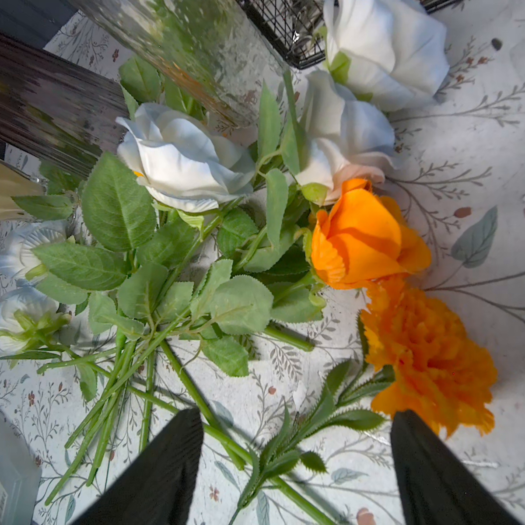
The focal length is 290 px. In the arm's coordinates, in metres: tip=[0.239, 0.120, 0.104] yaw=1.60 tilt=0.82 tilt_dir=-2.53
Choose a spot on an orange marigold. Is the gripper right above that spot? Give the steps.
Orange marigold: pixel (432, 355)
Spot straight below the gripper: (370, 383)
Error right in the picture ≈ 0.035 m
Error up in the picture ≈ 0.017 m
Picture right, in the arm's axes = (cos(yaw), sin(yaw)) = (cos(1.60), sin(1.60)) = (-0.029, 1.000)
Picture up, in the arm's axes = (-sin(yaw), cos(yaw)) = (-1.000, -0.029)
Move = error right * picture right + error up * picture up = 0.035 * (-0.029, 1.000) + 0.017 * (-1.000, -0.029) = (-0.018, 0.035) m
Goal = tip + move = (0.239, 0.120) + (-0.018, 0.035) = (0.221, 0.155) m
Distance to move = sqrt((-0.018)^2 + 0.035^2) = 0.039 m
Lined up (within 0.02 m)? 0.039 >= 0.02, so no
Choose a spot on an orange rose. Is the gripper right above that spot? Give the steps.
Orange rose: pixel (365, 237)
Spot straight below the gripper: (370, 383)
Error right in the picture ≈ 0.009 m
Error up in the picture ≈ 0.067 m
Picture right, in the arm's axes = (cos(yaw), sin(yaw)) = (cos(1.60), sin(1.60)) = (-0.029, 1.000)
Picture up, in the arm's axes = (-sin(yaw), cos(yaw)) = (-1.000, -0.029)
Move = error right * picture right + error up * picture up = 0.009 * (-0.029, 1.000) + 0.067 * (-1.000, -0.029) = (-0.067, 0.007) m
Goal = tip + move = (0.239, 0.120) + (-0.067, 0.007) = (0.172, 0.127) m
Distance to move = sqrt((-0.067)^2 + 0.007^2) = 0.067 m
Lined up (within 0.02 m)? 0.067 >= 0.02, so no
